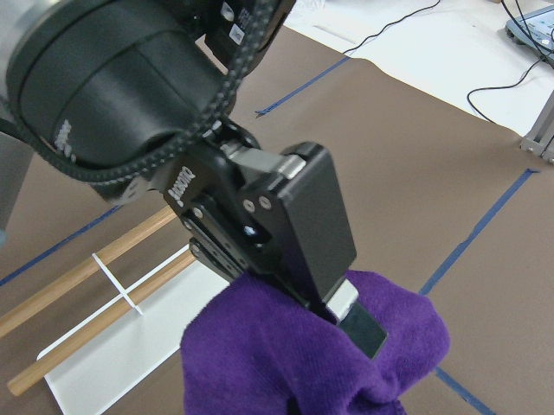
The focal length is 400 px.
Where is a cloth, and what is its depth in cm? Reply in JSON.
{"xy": [286, 372], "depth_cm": 14.2}
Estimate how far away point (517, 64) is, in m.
0.925
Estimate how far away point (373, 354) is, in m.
0.155
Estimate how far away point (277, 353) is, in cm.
14.5
